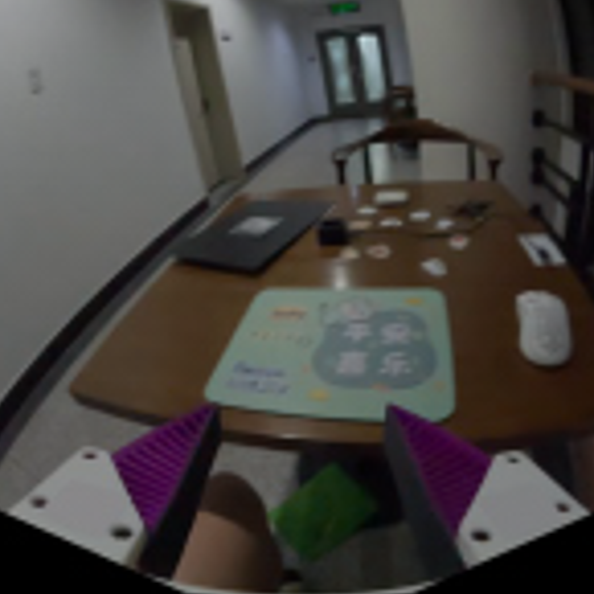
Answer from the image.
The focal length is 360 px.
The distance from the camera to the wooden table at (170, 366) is 42.7 cm.
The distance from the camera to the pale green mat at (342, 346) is 41.1 cm.
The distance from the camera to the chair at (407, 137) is 139.6 cm.
